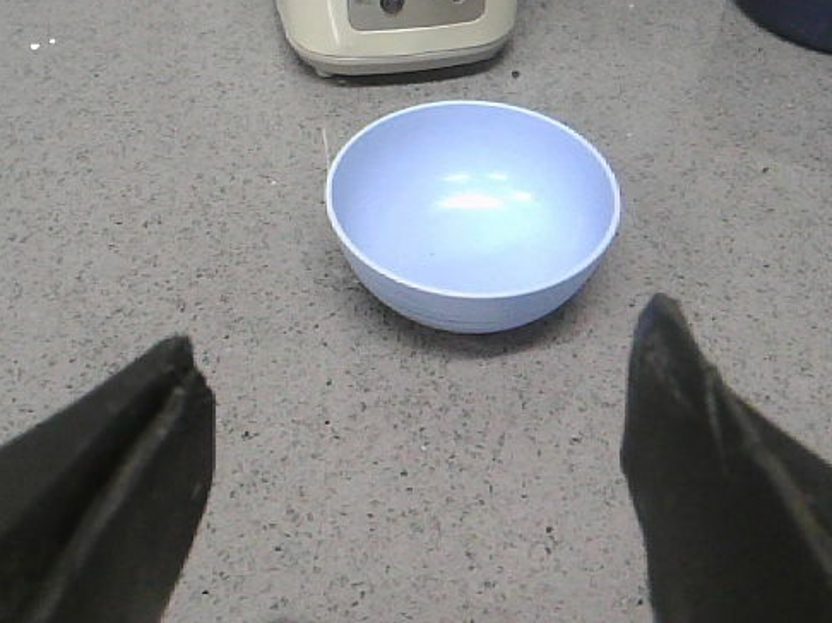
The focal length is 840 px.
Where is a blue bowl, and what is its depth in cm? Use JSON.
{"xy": [475, 211], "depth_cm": 43.6}
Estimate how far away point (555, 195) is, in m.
0.420
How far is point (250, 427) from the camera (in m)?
0.350
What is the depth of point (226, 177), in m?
0.466
